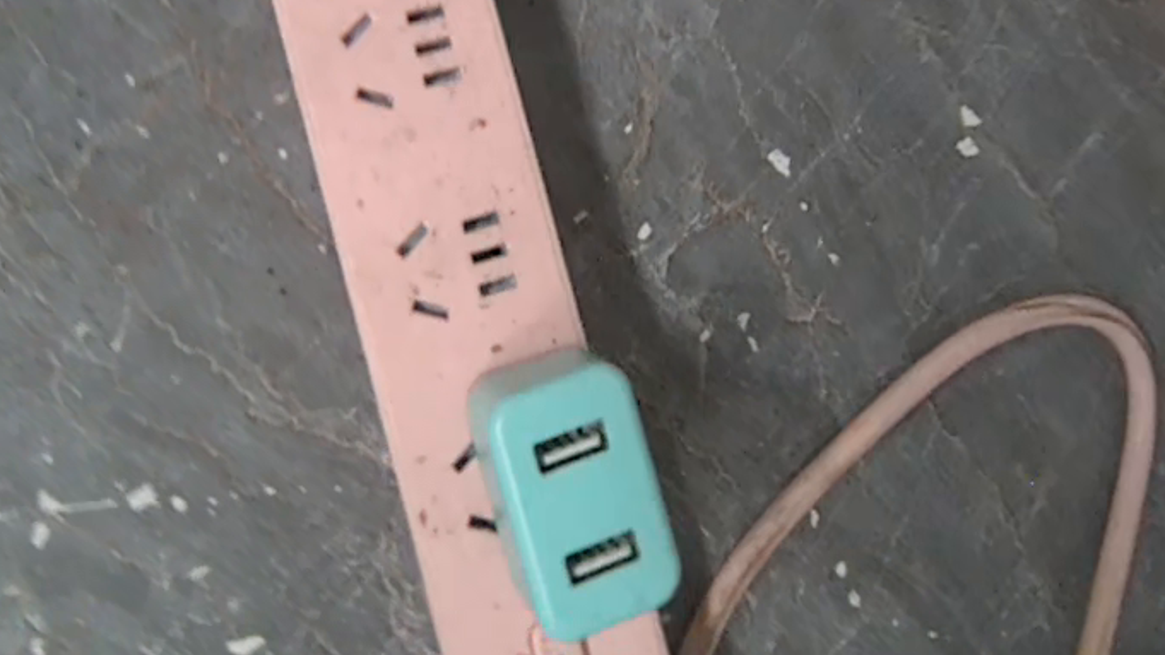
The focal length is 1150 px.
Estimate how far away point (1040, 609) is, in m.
0.289
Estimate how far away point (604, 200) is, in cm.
27.1
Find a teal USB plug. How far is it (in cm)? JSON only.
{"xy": [556, 419], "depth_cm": 19.2}
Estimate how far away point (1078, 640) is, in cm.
29.0
